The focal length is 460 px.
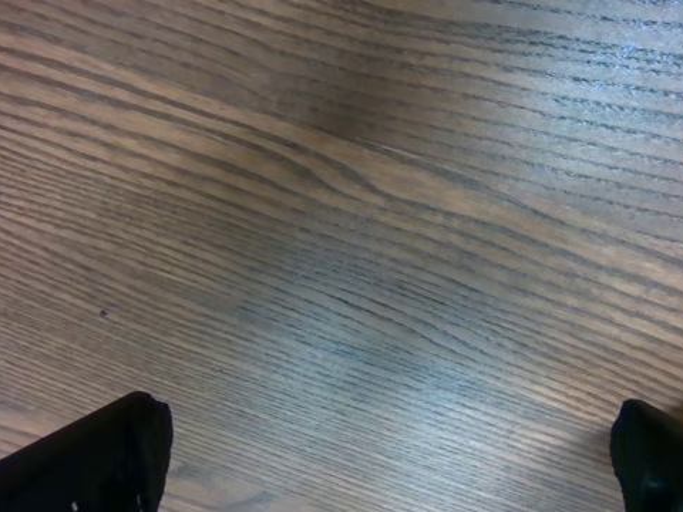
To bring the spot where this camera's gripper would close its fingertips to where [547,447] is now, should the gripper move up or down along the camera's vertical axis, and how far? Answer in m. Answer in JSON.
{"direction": "down", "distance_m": 0.042}

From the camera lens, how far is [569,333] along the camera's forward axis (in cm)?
15.7

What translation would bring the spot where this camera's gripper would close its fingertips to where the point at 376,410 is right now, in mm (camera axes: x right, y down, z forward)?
(6, 28, 91)

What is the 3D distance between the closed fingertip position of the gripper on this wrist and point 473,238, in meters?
0.079

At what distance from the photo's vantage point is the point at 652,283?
0.472 ft

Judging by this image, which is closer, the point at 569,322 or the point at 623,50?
the point at 623,50

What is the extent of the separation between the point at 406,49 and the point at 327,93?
0.091 feet

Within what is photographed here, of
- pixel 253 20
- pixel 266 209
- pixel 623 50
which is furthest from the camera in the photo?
pixel 266 209

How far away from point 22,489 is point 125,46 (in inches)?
5.45

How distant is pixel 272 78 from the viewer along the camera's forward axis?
0.492ft

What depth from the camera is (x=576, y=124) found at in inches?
5.26

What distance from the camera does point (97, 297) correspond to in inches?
7.70

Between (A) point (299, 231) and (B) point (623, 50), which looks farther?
(A) point (299, 231)

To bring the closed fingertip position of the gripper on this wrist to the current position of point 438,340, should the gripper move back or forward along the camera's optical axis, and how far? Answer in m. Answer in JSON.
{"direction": "forward", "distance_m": 0.074}

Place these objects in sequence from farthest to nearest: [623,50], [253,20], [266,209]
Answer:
1. [266,209]
2. [253,20]
3. [623,50]

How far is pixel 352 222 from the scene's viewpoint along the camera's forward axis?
16.0 centimetres

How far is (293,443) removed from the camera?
20.0cm

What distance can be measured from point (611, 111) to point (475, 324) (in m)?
0.082

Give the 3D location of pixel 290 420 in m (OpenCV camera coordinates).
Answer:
(-0.021, 0.069, 0.196)

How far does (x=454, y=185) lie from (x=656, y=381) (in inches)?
4.06

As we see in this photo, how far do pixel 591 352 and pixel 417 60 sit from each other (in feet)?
0.381

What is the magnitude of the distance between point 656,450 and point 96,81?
18.8 cm

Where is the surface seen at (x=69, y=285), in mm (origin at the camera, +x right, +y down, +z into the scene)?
(-109, 12, 196)

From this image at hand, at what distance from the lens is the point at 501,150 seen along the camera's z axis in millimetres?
141

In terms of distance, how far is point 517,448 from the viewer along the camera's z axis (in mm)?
177

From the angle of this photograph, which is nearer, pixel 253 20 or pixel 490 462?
pixel 253 20

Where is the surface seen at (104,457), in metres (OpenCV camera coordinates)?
(-0.040, 0.034, 0.082)
